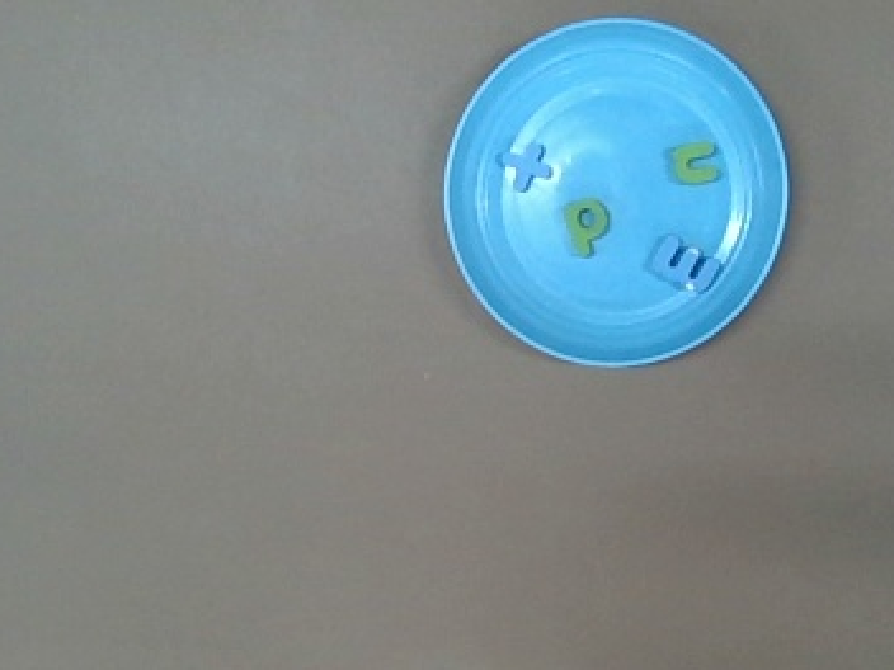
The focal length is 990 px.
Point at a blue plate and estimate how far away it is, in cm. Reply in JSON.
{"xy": [615, 171], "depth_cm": 58.8}
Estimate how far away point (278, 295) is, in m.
0.614
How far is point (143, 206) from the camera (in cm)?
60.8
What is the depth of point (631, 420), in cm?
61.7
